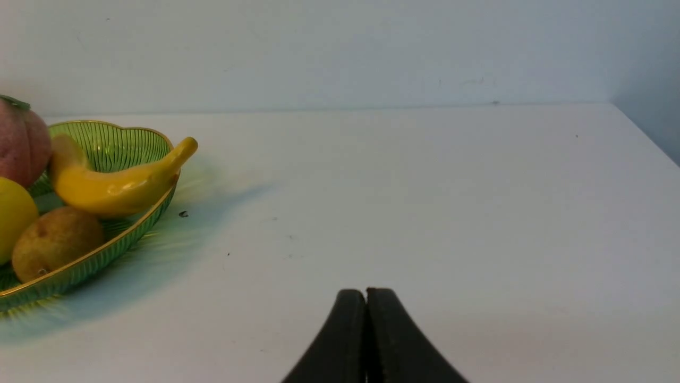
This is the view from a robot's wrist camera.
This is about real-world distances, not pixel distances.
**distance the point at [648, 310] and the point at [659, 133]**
0.409 m

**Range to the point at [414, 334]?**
0.091 m

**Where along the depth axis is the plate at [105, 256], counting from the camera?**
0.348 m

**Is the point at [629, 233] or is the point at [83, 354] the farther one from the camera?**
The point at [629, 233]

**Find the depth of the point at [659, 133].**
0.643 m

